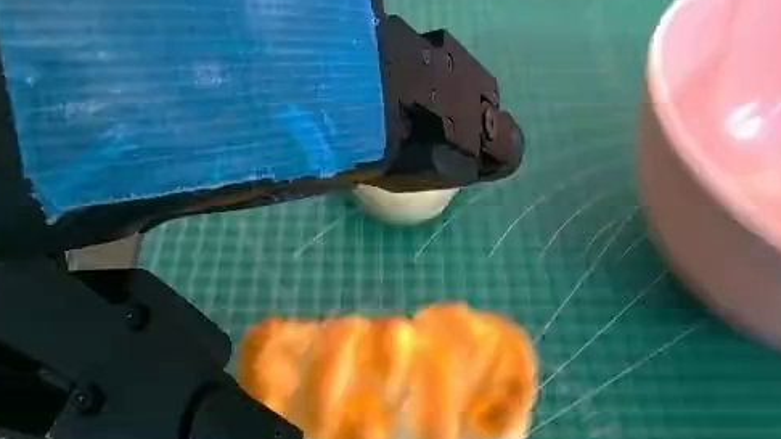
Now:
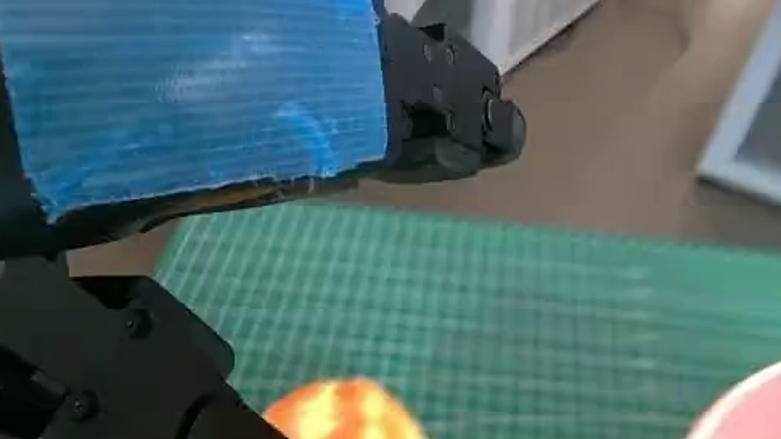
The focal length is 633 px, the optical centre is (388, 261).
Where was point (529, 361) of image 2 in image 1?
[518, 75]
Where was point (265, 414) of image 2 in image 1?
hidden
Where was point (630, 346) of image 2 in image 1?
[593, 59]
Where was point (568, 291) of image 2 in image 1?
[538, 29]
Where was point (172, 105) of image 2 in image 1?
on the gripper
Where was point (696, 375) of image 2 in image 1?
hidden
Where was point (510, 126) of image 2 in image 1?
on the gripper
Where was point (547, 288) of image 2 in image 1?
[521, 28]
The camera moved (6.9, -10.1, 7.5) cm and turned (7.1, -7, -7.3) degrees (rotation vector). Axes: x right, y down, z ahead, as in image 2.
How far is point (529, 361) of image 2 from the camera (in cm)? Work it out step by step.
Same point in image 1: (518, 75)
Lens distortion: small
Without the rotation = (518, 75) rotated by (-7.1, 7, 7.3) degrees = (614, 175)
Parallax in y = 175 − 361 = -186 px
Pixels from centre = 175 − 261 = -86 px
Depth = (focal length × move down − pixels from centre × move ahead) ÷ parallax = (633 × (-10.1) − (-86) × 7.5) ÷ (-186) = (-6393.3 − (-645)) ÷ (-186) = -5748.3 ÷ (-186) = 30.9 cm
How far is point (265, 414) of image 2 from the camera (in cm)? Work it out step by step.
Same point in image 1: hidden, so can't triangulate
Estimated depth ≈ 24.4 cm
